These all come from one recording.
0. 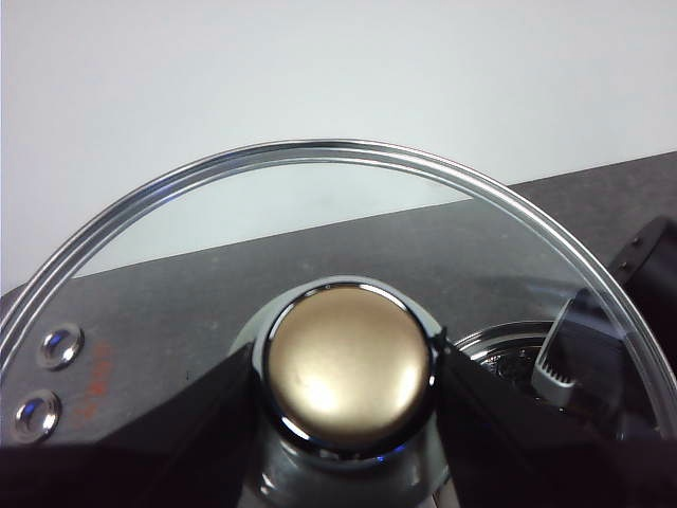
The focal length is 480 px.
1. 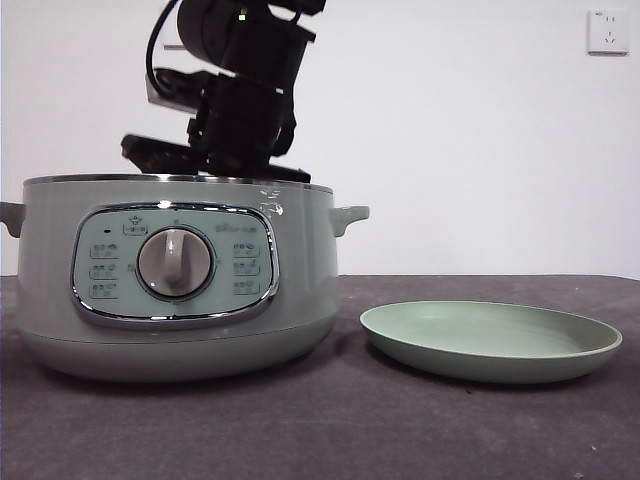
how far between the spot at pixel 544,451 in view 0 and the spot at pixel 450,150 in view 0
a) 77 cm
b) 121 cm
a) 77 cm
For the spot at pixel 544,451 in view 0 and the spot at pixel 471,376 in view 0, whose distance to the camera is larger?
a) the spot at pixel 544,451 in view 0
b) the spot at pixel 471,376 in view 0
b) the spot at pixel 471,376 in view 0
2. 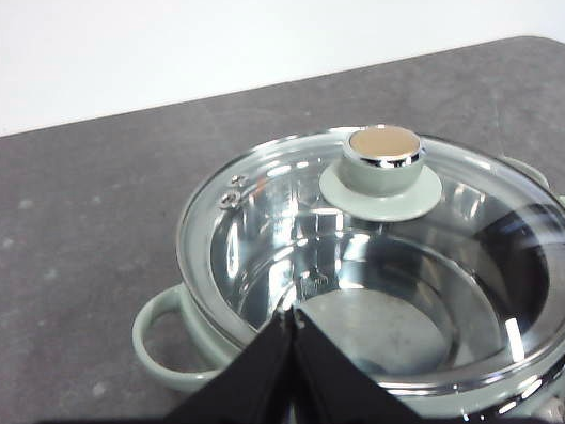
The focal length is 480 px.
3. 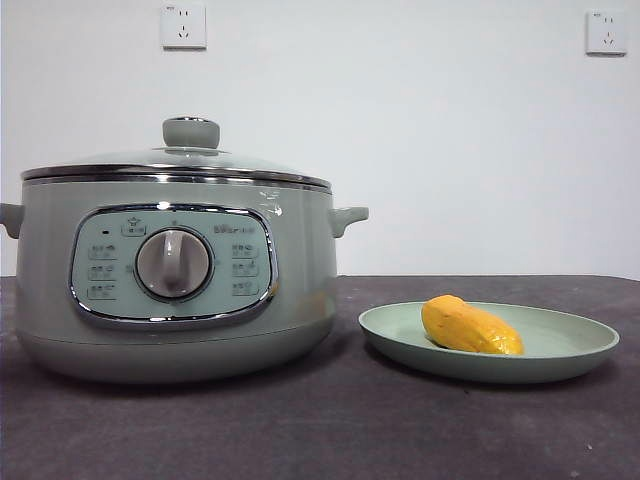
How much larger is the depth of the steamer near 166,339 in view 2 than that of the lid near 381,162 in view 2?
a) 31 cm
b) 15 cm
b) 15 cm
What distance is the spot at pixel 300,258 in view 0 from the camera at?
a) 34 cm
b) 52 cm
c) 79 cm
c) 79 cm
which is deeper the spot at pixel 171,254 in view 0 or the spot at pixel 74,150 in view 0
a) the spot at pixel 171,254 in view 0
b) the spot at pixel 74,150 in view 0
a) the spot at pixel 171,254 in view 0
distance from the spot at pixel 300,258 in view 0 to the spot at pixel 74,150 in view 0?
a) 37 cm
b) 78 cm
a) 37 cm
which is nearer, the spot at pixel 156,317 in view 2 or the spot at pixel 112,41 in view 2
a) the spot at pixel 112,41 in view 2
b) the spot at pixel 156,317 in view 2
b) the spot at pixel 156,317 in view 2
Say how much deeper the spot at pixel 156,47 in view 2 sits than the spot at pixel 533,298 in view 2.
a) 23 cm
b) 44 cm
b) 44 cm
